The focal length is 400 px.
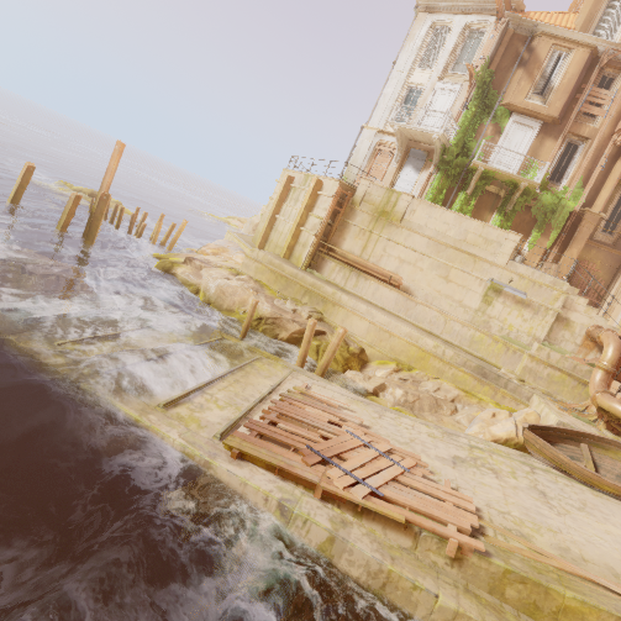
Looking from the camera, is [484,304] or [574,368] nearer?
[574,368]

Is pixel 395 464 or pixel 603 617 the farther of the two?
pixel 395 464

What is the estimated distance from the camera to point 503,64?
21.7 metres

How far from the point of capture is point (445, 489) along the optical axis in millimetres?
9051

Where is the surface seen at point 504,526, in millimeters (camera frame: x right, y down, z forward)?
(4082, 4502, 8741)

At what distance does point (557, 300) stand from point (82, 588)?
58.9 ft

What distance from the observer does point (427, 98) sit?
77.0 ft

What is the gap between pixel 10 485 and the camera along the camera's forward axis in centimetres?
696

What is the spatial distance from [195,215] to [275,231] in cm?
4046

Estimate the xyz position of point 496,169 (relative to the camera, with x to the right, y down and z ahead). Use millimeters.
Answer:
(9923, -7547, 20553)

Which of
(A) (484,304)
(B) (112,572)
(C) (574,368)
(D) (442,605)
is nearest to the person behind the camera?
(B) (112,572)

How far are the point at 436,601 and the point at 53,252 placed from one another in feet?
65.2

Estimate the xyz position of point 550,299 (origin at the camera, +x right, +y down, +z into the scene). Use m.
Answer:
(10.16, -0.54, 16.84)

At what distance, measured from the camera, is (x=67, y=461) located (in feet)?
25.2

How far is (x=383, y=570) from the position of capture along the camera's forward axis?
7202mm

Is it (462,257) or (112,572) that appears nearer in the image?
(112,572)

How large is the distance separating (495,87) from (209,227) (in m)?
40.6

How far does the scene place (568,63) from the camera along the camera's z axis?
66.9ft

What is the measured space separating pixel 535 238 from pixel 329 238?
452 inches

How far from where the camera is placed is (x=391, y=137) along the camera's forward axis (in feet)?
80.9

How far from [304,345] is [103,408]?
25.2 ft

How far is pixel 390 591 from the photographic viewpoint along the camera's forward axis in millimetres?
7195

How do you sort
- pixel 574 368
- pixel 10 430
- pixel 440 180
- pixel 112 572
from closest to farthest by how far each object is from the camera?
pixel 112 572 < pixel 10 430 < pixel 574 368 < pixel 440 180
